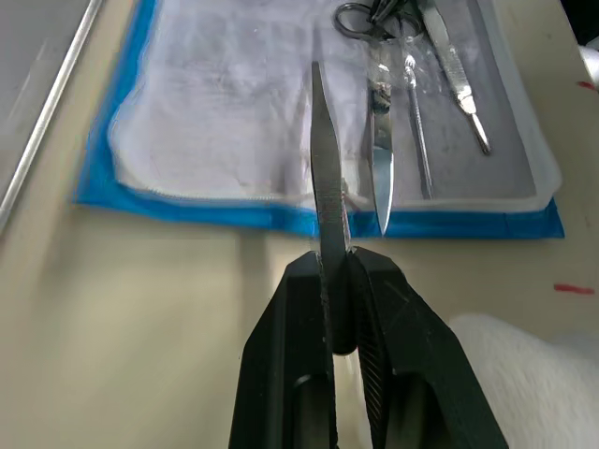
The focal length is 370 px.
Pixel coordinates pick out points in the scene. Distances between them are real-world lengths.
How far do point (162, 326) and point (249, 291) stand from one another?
0.033 meters

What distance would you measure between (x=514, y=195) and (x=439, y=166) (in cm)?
3.3

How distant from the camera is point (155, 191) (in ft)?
0.457

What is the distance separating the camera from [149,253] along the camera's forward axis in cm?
13.8

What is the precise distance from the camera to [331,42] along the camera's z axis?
0.180m

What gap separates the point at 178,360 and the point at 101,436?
0.032 meters

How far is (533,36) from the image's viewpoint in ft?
0.649

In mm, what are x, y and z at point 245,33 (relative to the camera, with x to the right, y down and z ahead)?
(-27, -93, 180)

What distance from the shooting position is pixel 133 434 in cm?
11.6

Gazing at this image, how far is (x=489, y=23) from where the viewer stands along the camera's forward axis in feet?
0.634

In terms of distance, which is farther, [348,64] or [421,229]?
[348,64]

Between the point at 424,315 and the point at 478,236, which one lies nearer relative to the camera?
the point at 424,315

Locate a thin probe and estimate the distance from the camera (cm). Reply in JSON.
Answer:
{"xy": [416, 123], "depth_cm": 16.4}

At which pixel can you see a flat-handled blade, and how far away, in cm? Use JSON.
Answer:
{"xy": [456, 70], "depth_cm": 17.8}

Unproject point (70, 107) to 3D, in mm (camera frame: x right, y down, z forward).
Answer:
(-102, -51, 161)

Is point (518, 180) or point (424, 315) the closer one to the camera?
point (424, 315)

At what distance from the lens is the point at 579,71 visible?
18.9 centimetres

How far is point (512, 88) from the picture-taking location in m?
0.176

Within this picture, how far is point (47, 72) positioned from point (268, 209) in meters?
0.130
